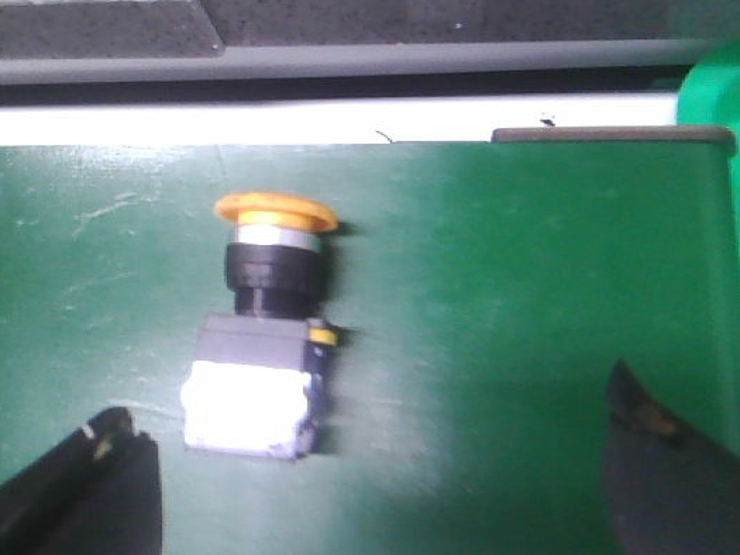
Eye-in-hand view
Is pixel (592, 483) or pixel (257, 148) the nearer one? Answer in JSON.
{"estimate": "pixel (592, 483)"}
quick check: pixel (582, 330) or pixel (131, 52) closer to cam? Answer in JSON.
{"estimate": "pixel (582, 330)"}
Please verify whether the lens is less than 16 cm from pixel (495, 354). Answer in JSON.
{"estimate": false}
